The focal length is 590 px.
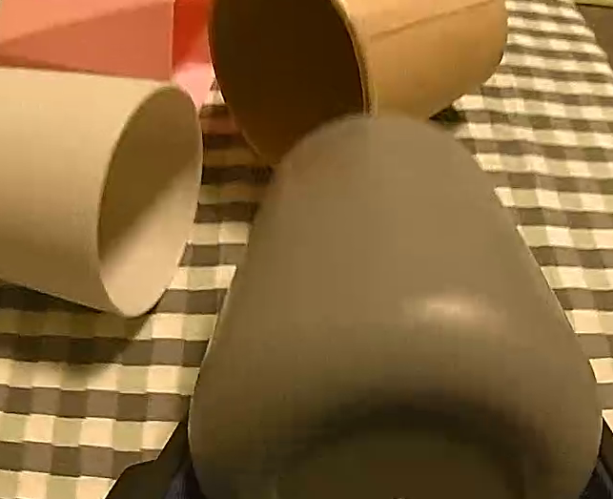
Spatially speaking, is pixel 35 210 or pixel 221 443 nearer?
pixel 221 443

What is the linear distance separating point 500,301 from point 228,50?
0.565 ft

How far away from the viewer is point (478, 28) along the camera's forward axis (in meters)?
0.195

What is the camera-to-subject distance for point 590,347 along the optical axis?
0.177 metres

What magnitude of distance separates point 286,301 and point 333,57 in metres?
0.172

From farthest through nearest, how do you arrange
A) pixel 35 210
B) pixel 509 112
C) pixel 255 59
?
pixel 509 112
pixel 255 59
pixel 35 210

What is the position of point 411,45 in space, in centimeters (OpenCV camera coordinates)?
(3.1, -6.4, 17.4)

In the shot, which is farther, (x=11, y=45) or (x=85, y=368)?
(x=11, y=45)

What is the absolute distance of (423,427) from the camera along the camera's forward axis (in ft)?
0.252

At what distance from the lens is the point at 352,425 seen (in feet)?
0.254

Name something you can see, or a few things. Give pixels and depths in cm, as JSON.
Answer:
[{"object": "pink box", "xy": [100, 26], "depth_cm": 20.3}, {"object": "white cup", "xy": [43, 188], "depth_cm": 14.2}, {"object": "brown cup", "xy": [357, 35], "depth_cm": 15.7}, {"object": "grey cup", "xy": [386, 350], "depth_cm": 7.5}]

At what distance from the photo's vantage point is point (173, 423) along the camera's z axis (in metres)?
0.166

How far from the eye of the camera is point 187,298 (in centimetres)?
19.2

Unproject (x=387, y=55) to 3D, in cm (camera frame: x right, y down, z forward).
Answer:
(2.3, -5.8, 16.7)

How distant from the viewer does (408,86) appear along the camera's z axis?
0.583 ft

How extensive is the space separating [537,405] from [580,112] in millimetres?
216

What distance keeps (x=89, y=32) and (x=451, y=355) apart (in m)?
0.192

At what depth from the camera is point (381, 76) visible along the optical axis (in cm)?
16.6
